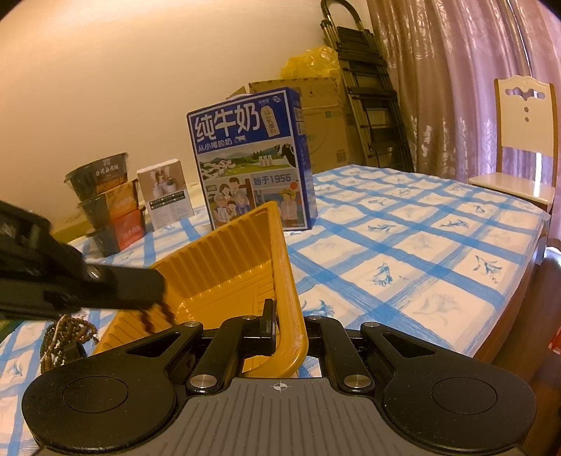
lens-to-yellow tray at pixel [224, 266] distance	33.9 centimetres
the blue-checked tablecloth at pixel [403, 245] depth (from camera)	38.9 centimetres
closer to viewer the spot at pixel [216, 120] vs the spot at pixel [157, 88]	the spot at pixel [216, 120]
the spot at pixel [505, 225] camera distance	36.8 centimetres
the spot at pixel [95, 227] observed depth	60.0 centimetres
